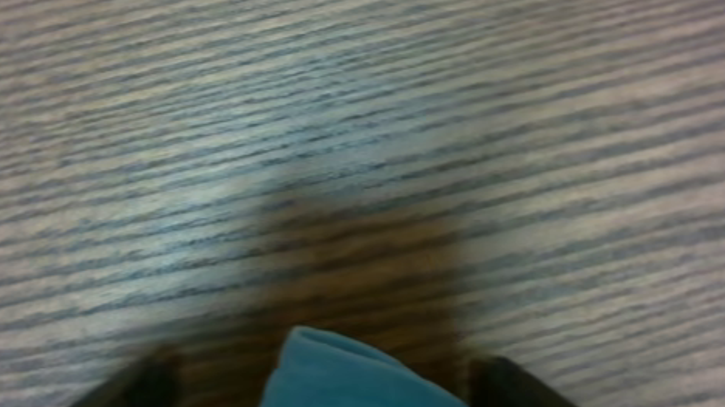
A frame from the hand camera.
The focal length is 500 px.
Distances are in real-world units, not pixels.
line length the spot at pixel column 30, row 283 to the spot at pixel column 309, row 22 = 3 in
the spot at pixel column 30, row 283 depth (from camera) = 4 in
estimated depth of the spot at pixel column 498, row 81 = 4 in
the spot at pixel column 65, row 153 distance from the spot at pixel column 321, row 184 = 2 in
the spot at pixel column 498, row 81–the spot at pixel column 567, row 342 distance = 2 in
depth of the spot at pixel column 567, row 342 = 4 in
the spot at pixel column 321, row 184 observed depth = 4 in
